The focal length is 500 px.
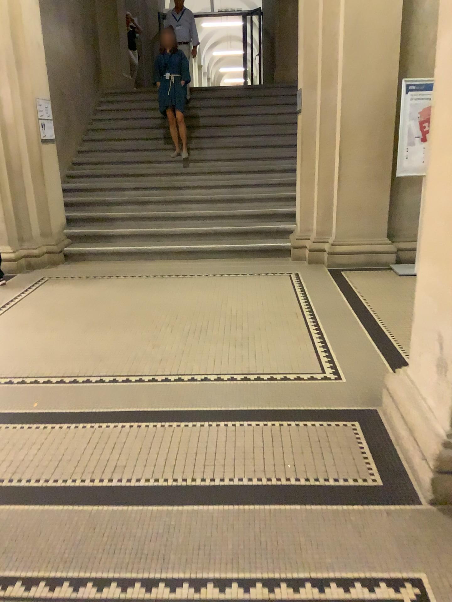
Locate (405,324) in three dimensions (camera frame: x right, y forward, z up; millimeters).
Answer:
(1318, 3686, -221)

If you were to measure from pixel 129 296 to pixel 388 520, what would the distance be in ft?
10.6

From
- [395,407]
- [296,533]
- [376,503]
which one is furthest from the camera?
[395,407]

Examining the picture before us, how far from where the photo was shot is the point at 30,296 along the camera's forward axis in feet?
15.4

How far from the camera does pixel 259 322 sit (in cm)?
387

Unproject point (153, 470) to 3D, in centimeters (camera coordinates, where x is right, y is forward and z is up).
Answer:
(-31, 219, -77)

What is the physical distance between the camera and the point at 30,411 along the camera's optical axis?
2.69 meters

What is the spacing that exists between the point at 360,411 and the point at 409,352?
415 millimetres

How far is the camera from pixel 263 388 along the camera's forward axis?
9.39 ft

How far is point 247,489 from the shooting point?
2045 mm

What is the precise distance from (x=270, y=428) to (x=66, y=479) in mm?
970

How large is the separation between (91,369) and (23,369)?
1.46ft

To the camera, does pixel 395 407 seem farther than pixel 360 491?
Yes

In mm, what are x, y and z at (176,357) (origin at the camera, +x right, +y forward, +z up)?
(-319, 3314, -416)

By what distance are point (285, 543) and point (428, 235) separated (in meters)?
1.33

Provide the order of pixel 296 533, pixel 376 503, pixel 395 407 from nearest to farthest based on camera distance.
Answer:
pixel 296 533
pixel 376 503
pixel 395 407

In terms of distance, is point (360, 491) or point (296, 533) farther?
point (360, 491)

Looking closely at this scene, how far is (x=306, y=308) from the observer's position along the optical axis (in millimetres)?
4137

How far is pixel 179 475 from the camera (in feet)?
7.04

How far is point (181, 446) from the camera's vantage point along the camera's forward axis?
2.34 meters

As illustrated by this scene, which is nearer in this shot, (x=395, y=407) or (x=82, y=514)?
(x=82, y=514)

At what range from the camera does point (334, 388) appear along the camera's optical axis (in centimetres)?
283

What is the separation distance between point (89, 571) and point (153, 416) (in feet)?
3.23
